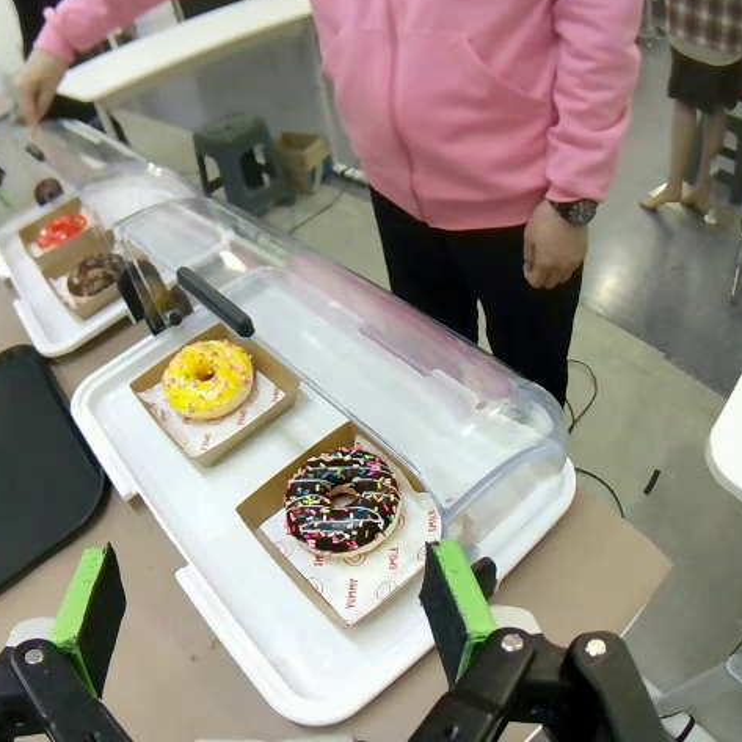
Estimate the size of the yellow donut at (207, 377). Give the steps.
Actual span ≈ 9.1 cm
Opposite edges: (164, 387), (252, 372)
Span in pixels = √((252 − 164)² + (387 − 372)²) = 89 px
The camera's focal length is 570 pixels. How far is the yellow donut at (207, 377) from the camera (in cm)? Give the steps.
Distance = focal length × actual span / span in pixels = 570 × 9.1 / 89 = 58.3 cm
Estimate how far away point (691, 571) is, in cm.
112.4
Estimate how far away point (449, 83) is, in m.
0.607
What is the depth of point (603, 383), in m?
1.556
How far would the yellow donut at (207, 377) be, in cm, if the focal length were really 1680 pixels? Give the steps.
Distance = focal length × actual span / span in pixels = 1680 × 9.1 / 89 = 171.8 cm
